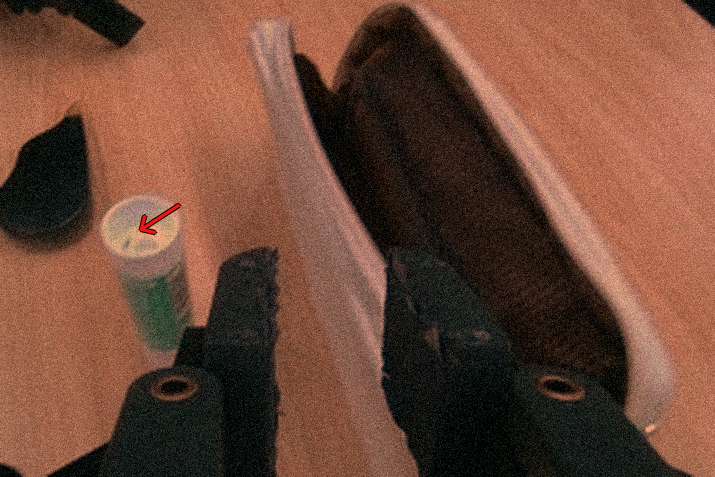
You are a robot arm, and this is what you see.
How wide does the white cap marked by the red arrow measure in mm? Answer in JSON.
{"estimate_mm": 26}
